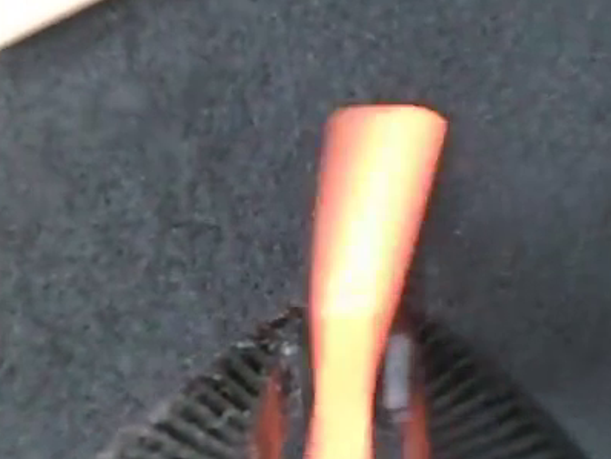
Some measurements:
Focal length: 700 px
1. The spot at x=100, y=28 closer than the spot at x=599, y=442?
Yes.
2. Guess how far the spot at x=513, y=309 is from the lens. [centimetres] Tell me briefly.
It's roughly 12.8 cm from the lens.
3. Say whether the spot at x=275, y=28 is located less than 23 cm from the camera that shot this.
Yes.
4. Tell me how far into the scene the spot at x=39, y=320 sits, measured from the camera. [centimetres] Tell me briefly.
About 13.1 cm from the camera.
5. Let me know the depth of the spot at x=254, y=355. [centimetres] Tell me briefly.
Maybe 11.3 cm.
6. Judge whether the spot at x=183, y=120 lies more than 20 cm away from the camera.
No.
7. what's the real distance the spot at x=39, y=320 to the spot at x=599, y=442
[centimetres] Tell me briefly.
I'd say 11.1 cm.
